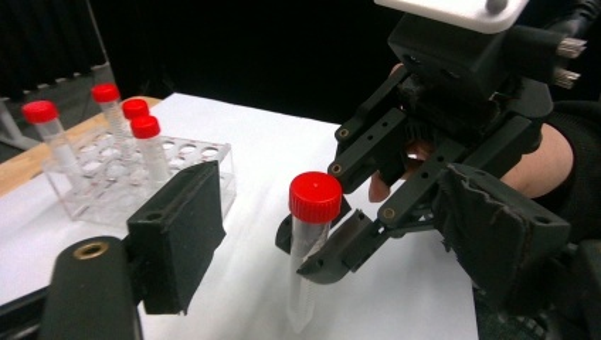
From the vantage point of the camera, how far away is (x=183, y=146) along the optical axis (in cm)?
32.1

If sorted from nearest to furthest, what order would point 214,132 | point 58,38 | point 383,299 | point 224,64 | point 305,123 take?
point 383,299 < point 214,132 < point 305,123 < point 224,64 < point 58,38

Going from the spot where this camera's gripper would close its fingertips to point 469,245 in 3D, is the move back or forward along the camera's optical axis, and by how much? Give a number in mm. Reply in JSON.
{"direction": "back", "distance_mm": 34}

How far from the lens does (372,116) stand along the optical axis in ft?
0.56

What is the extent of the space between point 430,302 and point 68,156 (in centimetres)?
35.0

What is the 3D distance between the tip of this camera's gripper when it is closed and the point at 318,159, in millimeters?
317

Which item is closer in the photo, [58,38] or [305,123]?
[305,123]

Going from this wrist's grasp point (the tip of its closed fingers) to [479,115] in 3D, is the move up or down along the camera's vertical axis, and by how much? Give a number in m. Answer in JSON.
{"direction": "up", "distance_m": 0.032}

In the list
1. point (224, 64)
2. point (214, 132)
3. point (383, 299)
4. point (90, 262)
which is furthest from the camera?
point (224, 64)

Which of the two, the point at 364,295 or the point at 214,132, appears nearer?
the point at 364,295

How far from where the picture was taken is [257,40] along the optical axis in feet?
3.40

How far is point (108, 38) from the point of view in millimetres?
1221

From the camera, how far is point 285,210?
350 millimetres

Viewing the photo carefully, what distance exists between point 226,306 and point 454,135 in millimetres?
219

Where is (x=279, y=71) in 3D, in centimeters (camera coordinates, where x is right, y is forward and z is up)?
(-7.1, 105.4, 33.9)

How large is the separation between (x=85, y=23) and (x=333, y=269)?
8.613ft

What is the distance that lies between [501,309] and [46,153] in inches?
22.21

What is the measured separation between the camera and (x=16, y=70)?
5.830 ft

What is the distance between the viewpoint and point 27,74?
6.024 feet

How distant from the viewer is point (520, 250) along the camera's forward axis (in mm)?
64

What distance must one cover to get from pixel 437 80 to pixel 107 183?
0.28m

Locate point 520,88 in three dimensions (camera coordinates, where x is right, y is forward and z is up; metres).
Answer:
(0.097, 0.134, 0.036)

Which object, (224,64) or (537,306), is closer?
(537,306)

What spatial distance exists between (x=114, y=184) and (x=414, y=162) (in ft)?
0.85

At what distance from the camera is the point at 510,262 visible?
0.07 m

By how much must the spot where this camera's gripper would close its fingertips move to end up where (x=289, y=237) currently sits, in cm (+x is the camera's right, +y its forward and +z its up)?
(-1.5, 3.1, -2.4)

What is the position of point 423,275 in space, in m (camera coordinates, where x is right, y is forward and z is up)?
(0.115, 0.287, -0.098)
